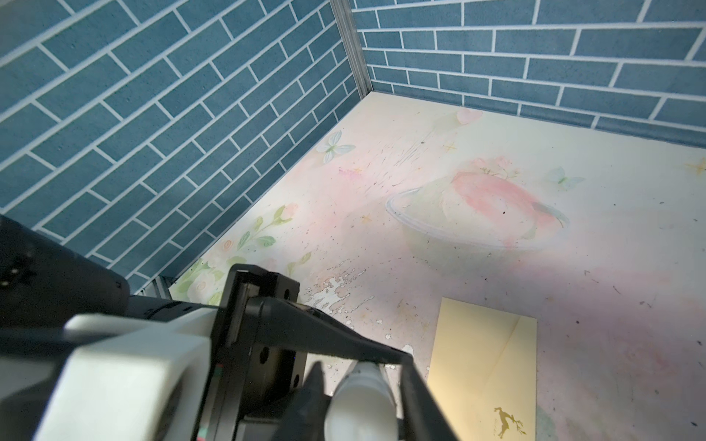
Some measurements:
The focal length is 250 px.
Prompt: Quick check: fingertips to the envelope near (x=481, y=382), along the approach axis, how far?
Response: Roughly 12.0 cm.

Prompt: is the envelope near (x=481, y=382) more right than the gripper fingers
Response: Yes.

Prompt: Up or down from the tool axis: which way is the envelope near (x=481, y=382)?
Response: Down.

